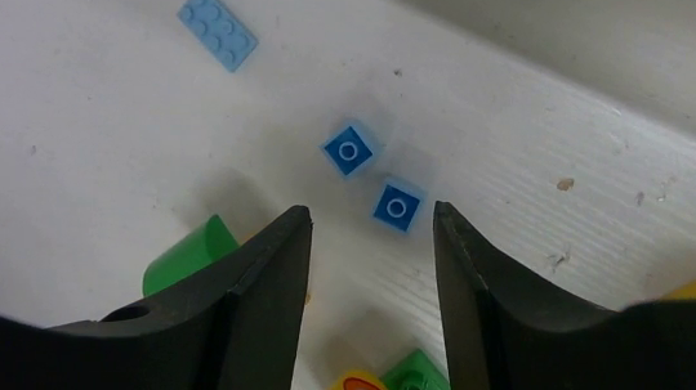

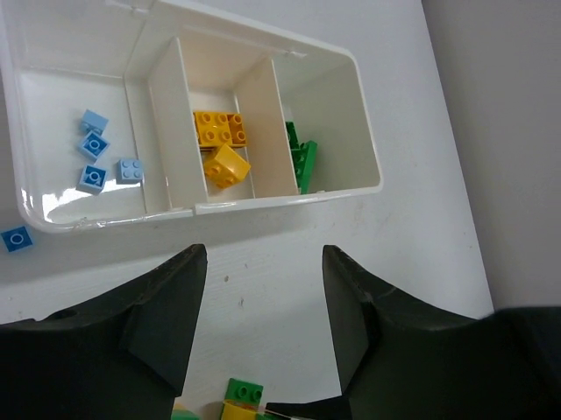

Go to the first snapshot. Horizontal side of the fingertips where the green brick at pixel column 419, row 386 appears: right
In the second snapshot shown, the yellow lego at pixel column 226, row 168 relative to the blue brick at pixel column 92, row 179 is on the right.
